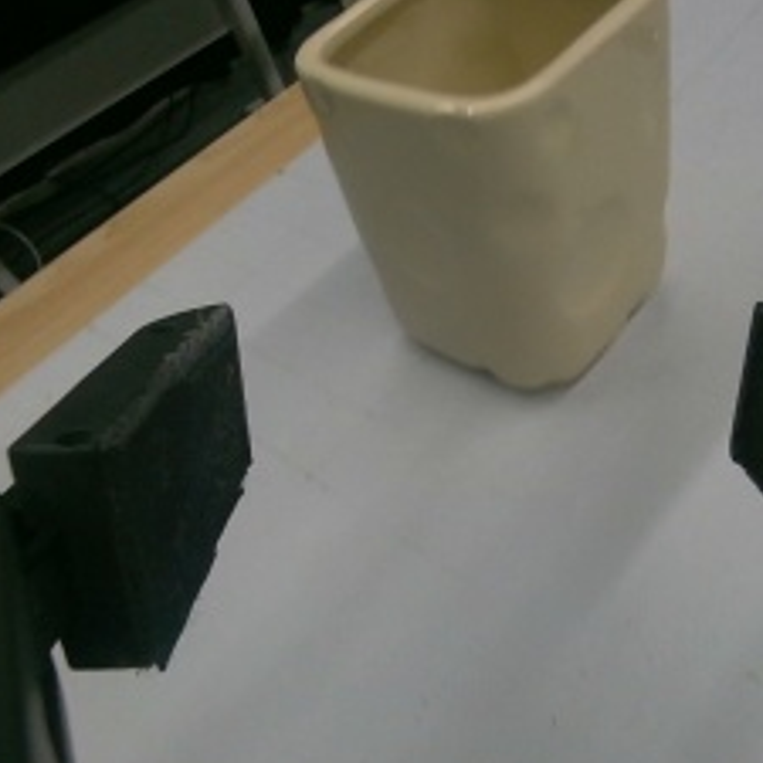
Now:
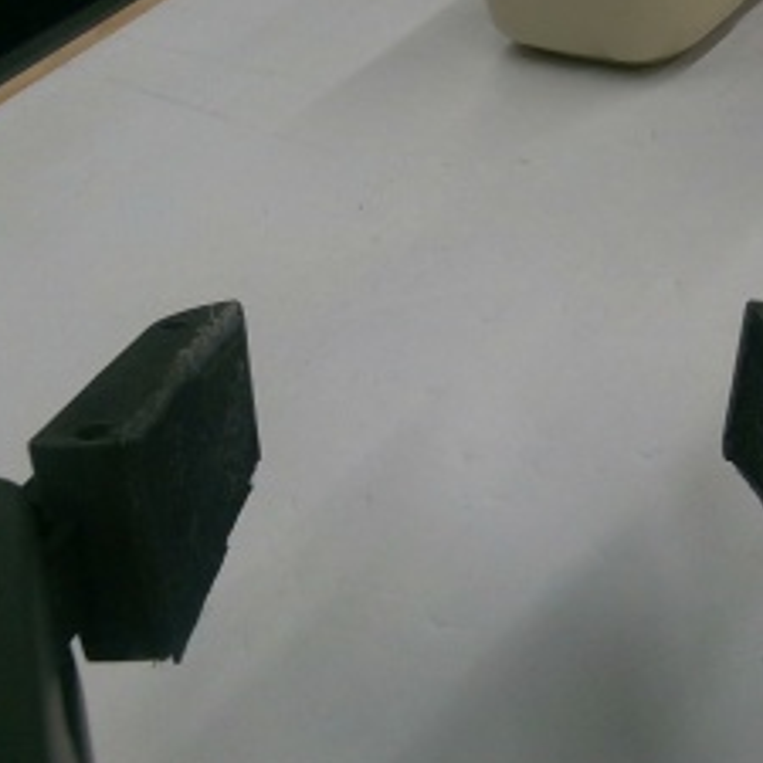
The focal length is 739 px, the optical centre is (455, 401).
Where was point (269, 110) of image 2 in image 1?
[380, 481]
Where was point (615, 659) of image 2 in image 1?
out of view
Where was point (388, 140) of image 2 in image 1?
[556, 584]
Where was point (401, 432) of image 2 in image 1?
out of view
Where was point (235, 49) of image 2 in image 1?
[309, 348]
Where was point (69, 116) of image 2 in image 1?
hidden
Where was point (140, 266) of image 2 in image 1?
out of view
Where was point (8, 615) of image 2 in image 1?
on the gripper
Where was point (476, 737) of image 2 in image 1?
out of view
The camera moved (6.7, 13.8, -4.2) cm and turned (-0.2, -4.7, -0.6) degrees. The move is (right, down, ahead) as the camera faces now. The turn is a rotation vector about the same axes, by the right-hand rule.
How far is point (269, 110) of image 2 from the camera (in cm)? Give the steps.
Match in image 1: (380, 481)
Lens distortion: small
Without the rotation = (380, 481) rotated by (0.2, 4.7, 0.6) degrees = (440, 478)
Shift in y = 478 - 110 = 368 px
Pixels from centre = 478 - 401 = 77 px
Depth = (focal length · move down - pixels from centre · move ahead) / shift = (739 · 13.8 - 77 · (-4.2)) / 368 = (10198.2 - (-323.4)) / 368 = 10521.6 / 368 = 28.6 cm
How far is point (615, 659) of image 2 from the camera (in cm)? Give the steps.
Match in image 1: out of view, so can't triangulate
Depth by eye ≈ 12.3 cm
